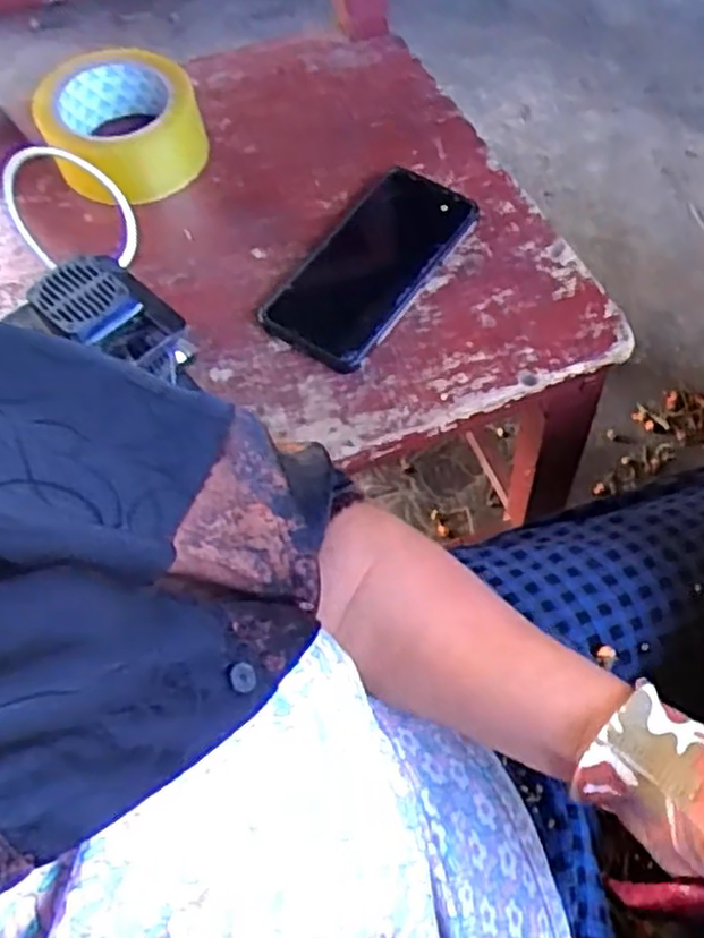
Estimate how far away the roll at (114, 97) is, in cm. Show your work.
Edges: (34, 123), (204, 123)
Actual size ≈ 13.3 cm
Apparent size = 204 - 34 = 170 px
Focal length ≈ 820 px
Distance = focal length · actual size / apparent size = 820 · 13.3 / 170 = 64.2 cm
